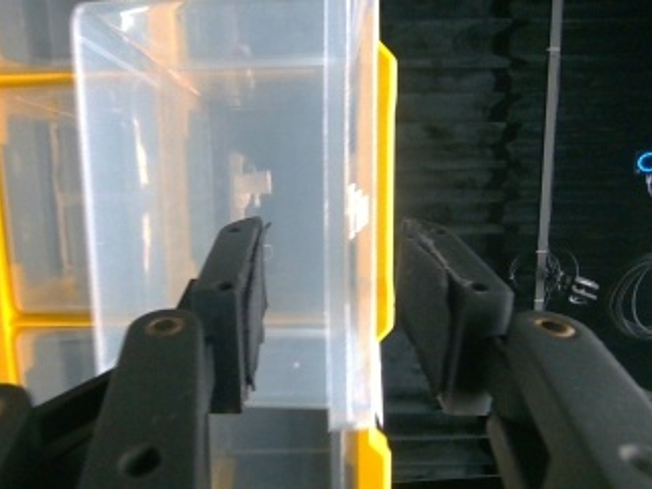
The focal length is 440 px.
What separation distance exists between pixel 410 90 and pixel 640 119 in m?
1.037

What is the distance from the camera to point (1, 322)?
21.3cm

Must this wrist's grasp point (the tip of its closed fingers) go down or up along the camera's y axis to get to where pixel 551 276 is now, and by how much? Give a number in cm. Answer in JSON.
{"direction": "down", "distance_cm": 13.8}

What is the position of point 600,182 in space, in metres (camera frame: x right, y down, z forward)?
(1.244, -0.284, 2.094)

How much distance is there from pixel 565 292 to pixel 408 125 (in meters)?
1.025

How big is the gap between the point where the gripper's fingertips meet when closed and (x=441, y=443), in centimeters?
227.7

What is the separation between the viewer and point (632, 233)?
2.106 metres

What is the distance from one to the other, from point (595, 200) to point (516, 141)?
451mm

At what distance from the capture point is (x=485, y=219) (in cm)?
211.6

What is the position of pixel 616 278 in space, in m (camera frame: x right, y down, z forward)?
(0.812, 0.094, 1.293)

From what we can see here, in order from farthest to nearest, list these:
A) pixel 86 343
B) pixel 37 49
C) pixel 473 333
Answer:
1. pixel 86 343
2. pixel 37 49
3. pixel 473 333

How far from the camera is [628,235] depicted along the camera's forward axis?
6.912 ft

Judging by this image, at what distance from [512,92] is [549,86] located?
0.165 meters

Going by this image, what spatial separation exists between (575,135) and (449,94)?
59.9cm

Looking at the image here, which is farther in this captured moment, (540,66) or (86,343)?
(540,66)

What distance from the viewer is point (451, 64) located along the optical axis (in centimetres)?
206.1

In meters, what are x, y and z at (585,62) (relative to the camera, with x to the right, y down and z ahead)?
(1.165, -0.822, 2.062)

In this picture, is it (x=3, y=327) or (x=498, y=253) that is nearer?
(x=3, y=327)

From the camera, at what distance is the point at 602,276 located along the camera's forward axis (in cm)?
202.5

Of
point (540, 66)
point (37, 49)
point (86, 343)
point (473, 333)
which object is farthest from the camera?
point (540, 66)

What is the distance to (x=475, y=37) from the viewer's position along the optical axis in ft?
6.725

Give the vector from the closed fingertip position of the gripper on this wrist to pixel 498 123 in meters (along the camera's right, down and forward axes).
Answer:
(0.784, -0.563, 1.969)

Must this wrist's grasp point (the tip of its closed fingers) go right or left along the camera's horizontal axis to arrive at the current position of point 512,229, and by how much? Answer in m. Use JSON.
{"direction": "right", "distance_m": 0.860}

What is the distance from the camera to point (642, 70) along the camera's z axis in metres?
2.069

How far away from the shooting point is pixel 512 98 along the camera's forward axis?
81.55 inches

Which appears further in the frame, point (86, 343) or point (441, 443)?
point (441, 443)

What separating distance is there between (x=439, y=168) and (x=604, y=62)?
0.859 m
